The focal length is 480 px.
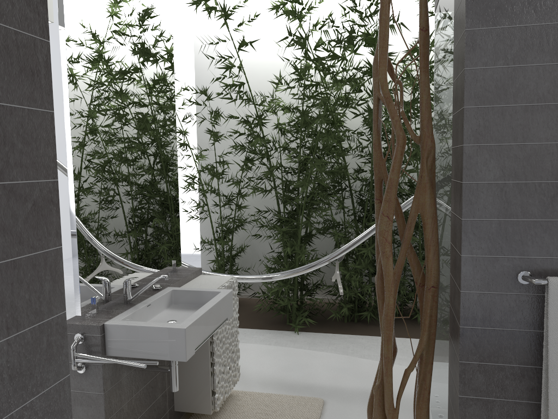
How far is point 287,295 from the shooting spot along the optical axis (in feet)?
17.2

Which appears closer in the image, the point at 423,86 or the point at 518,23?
the point at 518,23

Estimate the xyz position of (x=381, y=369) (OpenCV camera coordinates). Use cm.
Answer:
(42, 65, 198)

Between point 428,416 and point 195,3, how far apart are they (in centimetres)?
469

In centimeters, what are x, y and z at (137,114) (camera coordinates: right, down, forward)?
(-79, -53, 269)

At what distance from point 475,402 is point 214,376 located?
1509 millimetres

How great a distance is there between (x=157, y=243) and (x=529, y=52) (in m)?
2.17

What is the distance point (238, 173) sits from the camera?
245 inches

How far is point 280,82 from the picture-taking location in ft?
15.6

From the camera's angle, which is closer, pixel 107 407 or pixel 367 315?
pixel 107 407

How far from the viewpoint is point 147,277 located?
2801 millimetres

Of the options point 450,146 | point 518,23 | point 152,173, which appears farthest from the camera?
point 152,173

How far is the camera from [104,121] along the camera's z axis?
7.80 ft

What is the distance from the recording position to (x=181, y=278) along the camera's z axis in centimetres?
298

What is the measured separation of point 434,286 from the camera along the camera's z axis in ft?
6.22

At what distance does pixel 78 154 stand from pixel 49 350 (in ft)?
4.66

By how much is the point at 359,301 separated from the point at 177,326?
3553 millimetres

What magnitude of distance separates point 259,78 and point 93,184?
4.09 m

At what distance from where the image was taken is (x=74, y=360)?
6.89 ft

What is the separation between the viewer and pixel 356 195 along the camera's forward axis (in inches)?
214

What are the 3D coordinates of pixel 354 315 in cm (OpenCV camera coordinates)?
(83, 116, 530)

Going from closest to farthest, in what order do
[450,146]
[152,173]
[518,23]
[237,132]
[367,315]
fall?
[518,23] < [450,146] < [152,173] < [367,315] < [237,132]

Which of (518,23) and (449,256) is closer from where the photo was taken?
(518,23)
